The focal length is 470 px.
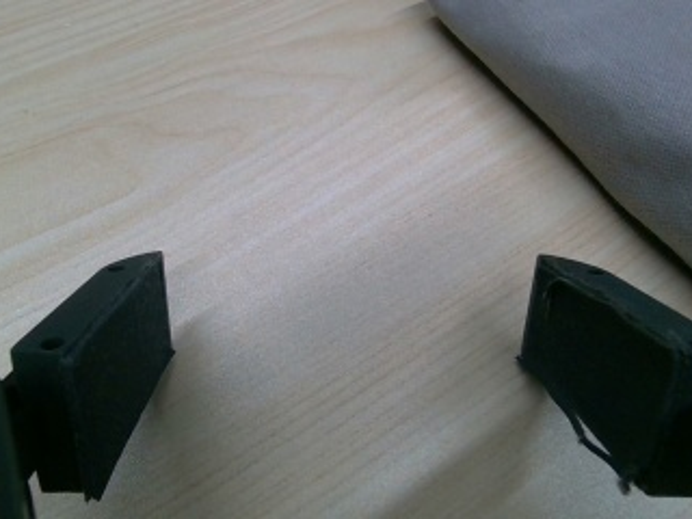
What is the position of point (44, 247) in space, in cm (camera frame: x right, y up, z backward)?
(-7.5, 0.3, -11.1)

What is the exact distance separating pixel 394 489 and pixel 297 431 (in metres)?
0.022

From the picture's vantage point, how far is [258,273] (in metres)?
0.111

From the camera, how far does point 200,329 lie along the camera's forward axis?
0.104m

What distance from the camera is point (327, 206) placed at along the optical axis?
12.1 centimetres

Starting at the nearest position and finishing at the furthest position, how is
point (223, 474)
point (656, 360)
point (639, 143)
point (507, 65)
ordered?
point (656, 360)
point (223, 474)
point (639, 143)
point (507, 65)

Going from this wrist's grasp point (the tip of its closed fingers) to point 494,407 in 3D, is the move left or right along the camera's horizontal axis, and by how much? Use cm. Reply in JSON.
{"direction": "right", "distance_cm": 3.0}

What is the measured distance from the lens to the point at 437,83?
0.145 m

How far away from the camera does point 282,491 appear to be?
90 mm

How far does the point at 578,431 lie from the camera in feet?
0.324

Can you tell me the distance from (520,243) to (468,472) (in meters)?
0.056

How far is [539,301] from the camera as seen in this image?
8.9cm

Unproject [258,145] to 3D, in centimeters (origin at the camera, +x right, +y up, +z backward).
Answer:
(-2.5, 3.2, -12.9)

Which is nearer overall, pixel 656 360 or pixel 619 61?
pixel 656 360

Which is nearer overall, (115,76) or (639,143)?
(639,143)

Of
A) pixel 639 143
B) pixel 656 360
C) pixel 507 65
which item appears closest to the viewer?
pixel 656 360

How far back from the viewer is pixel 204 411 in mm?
96

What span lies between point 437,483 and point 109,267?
0.074 meters

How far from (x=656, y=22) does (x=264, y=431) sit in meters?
0.135

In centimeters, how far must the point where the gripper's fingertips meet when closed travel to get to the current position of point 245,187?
3.9

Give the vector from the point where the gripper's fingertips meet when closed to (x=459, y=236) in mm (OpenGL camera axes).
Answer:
(27, 13, -6)

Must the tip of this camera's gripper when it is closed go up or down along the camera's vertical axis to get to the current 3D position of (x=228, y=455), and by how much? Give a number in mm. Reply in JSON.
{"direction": "down", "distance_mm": 32}

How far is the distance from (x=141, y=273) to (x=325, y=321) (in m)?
0.044

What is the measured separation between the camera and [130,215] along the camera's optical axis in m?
0.117

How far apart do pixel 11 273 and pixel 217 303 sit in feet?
0.168

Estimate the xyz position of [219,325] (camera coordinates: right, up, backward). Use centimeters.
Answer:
(-2.9, -1.5, -10.5)

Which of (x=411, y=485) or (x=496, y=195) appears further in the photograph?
(x=496, y=195)
